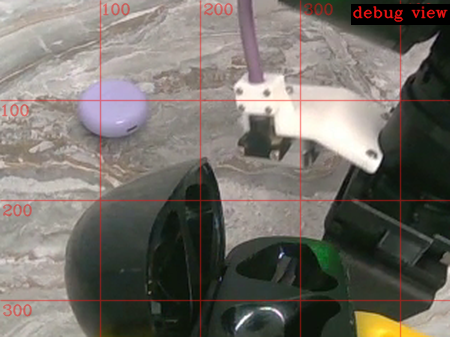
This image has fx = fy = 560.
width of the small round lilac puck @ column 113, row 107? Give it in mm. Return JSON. {"value_mm": 49}
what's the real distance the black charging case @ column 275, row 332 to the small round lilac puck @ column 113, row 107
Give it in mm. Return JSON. {"value_mm": 349}
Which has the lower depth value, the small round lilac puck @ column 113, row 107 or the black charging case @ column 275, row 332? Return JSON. {"value": "black charging case"}
